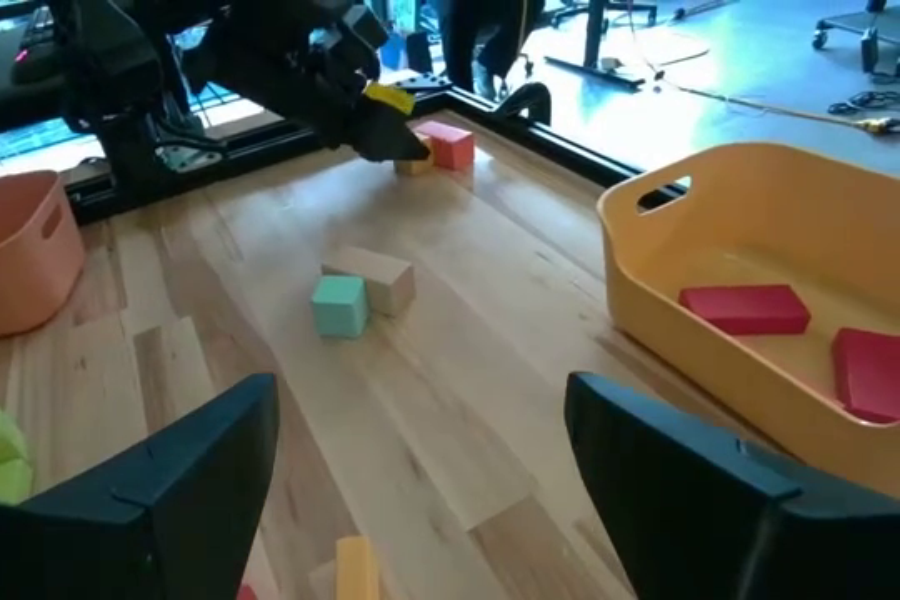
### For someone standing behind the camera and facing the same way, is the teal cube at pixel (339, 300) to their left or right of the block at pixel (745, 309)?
Left

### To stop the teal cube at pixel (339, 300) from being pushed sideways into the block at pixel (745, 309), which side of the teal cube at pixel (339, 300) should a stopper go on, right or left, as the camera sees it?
Right

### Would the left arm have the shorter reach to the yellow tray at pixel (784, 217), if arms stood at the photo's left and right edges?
No

